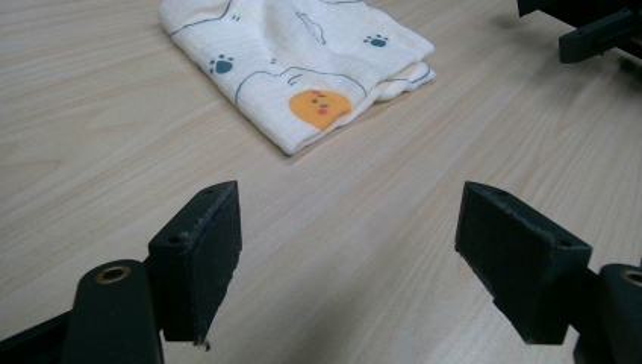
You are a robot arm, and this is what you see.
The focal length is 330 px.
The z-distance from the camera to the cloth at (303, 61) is 0.205 m.
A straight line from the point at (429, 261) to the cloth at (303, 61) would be 0.139 m long.
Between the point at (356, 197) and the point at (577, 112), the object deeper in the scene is the point at (577, 112).
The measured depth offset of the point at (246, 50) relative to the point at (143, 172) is 0.050 m.
